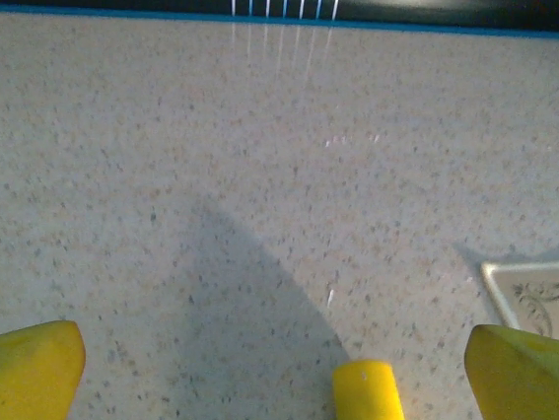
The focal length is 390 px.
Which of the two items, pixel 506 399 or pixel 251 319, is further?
pixel 251 319

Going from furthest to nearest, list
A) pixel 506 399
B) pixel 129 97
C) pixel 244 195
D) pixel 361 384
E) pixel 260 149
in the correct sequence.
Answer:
pixel 129 97
pixel 260 149
pixel 244 195
pixel 361 384
pixel 506 399

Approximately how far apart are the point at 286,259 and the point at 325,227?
1.32 inches

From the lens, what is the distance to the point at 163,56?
1.079 ft

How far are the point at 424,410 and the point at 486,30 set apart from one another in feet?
1.370

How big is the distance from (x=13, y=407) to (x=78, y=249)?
143 millimetres

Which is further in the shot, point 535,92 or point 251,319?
point 535,92

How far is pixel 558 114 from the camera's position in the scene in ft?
1.063

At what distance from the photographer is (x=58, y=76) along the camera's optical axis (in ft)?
0.977

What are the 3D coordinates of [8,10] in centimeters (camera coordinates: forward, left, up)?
(36.2, 26.6, 19.6)

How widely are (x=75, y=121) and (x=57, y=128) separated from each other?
0.013 metres

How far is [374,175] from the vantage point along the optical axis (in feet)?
0.846

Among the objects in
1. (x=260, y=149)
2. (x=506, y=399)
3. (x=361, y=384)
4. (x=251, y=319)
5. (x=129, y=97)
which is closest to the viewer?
(x=506, y=399)

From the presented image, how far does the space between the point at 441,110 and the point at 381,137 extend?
0.069 metres

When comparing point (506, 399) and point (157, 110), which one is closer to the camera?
point (506, 399)

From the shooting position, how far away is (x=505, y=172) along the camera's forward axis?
0.272 m

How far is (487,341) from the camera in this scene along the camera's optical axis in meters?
0.087

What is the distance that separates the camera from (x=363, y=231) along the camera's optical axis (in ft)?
0.746

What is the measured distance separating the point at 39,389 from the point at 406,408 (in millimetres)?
147

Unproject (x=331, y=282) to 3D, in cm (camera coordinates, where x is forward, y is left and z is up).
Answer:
(20.4, -2.7, -3.8)

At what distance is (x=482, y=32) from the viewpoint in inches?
16.50

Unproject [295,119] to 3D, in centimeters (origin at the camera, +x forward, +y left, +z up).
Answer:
(28.8, -1.2, 6.8)

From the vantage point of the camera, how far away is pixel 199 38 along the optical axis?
0.354 m
